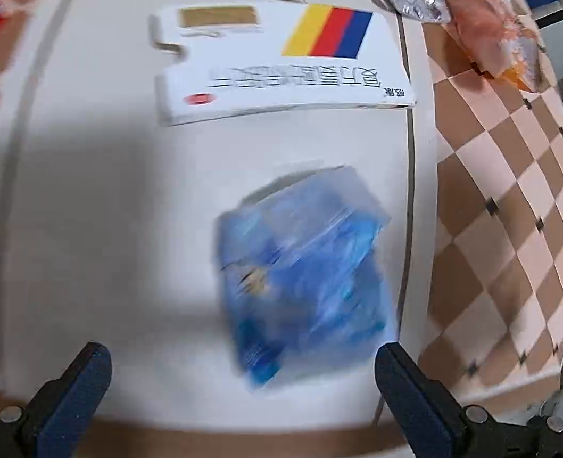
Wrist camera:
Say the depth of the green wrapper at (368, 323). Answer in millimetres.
green wrapper not visible
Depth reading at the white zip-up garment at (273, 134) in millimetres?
white zip-up garment not visible
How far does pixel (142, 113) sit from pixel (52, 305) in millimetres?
108 mm
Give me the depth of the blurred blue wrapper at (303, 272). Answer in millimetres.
148 mm
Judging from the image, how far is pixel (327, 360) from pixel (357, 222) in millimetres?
72 mm
